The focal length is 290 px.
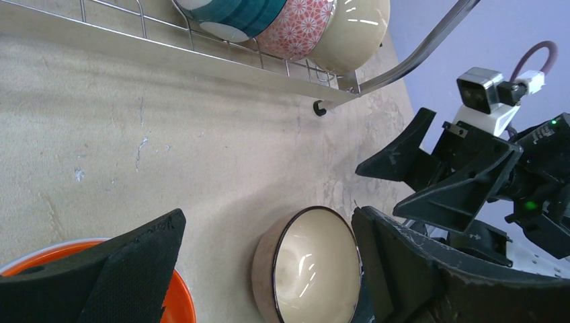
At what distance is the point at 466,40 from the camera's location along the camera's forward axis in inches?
24.59

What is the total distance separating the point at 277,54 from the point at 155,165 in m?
0.158

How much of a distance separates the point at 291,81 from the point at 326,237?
173 millimetres

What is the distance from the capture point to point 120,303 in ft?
0.285

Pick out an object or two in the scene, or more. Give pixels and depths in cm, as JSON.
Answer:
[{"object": "teal bowl", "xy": [242, 14], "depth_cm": 21.4}, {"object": "rack", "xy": [201, 60], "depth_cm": 22.9}, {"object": "brown bowl", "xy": [312, 269], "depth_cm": 33.6}]

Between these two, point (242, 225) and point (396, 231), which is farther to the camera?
point (242, 225)

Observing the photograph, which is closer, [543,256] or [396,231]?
[396,231]

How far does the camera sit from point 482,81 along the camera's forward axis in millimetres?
281

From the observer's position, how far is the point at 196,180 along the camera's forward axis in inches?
10.68

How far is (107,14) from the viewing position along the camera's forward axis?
24.2 centimetres

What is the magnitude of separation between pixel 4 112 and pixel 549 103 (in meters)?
0.798

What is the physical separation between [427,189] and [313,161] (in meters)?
0.160

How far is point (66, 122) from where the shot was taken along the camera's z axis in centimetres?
20.8

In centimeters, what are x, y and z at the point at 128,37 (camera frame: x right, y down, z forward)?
(-10.2, -8.1, 18.2)

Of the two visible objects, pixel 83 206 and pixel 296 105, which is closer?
pixel 83 206

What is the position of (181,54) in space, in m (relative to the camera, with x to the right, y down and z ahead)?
(-0.080, -0.082, 0.214)

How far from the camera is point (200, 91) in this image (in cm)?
29.3

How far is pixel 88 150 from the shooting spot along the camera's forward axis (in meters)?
0.214
